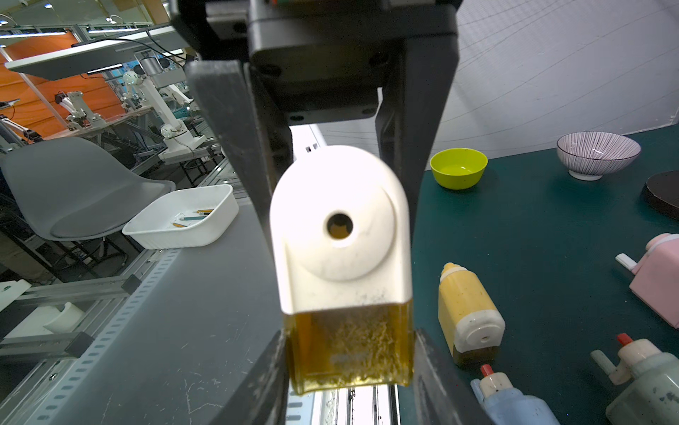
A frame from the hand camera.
Q: Say whether pixel (279,210) sits closer to the lens than pixel (547,107) does.
A: yes
Q: Please report the distance between the lens and pixel (295,176). Answer in cm. No need to be exact.
A: roughly 7cm
Q: Give me the direct distance from pixel (404,248) to pixel (279,210). Answer in cm. No need to be exact.
A: roughly 4cm
Q: What distance separates pixel (202,385) from the camera? Answer in cm. No need to be exact.
A: roughly 32cm
Q: what is distance of pixel (363,343) to the camera
Answer in cm. No need to be exact.
A: roughly 8cm
